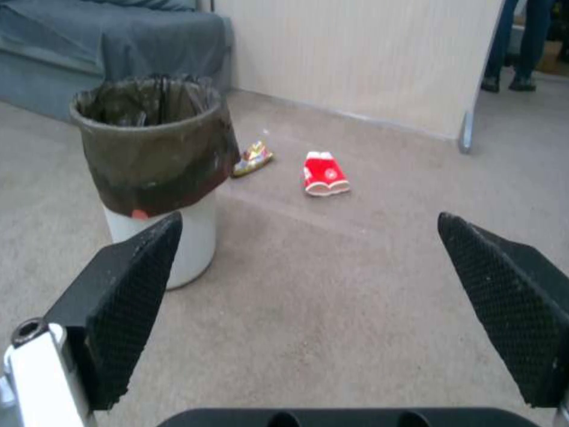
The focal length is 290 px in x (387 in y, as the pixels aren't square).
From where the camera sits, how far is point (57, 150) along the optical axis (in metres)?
0.899

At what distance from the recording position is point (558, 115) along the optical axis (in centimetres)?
190.1

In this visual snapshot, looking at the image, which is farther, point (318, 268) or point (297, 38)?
point (297, 38)

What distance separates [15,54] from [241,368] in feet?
4.383

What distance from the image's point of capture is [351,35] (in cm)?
136.9

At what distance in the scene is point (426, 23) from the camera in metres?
1.240

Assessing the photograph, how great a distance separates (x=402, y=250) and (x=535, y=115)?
1.894 meters

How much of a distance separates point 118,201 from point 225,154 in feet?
0.548

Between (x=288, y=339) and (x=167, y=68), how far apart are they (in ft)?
3.293

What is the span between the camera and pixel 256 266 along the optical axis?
583 millimetres

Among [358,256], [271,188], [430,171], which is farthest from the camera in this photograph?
[430,171]

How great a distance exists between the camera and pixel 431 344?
1.561 ft

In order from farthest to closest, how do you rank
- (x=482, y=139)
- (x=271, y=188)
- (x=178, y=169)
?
(x=482, y=139) → (x=271, y=188) → (x=178, y=169)

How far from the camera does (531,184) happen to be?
102.3 cm

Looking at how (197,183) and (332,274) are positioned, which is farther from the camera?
(332,274)

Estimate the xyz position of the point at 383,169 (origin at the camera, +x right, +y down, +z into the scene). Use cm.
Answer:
(33.7, -11.5, 100.6)

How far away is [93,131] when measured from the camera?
0.369 m

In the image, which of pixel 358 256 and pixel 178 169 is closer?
pixel 178 169

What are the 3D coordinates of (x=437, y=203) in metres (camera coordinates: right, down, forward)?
(0.446, -0.023, 0.854)

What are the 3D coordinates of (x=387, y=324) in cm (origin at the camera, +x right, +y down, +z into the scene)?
(17.5, 14.2, 49.9)

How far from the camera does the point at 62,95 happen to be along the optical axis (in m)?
1.090

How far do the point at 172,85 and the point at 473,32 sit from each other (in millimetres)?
1220

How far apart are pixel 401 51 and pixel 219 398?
52.52 inches
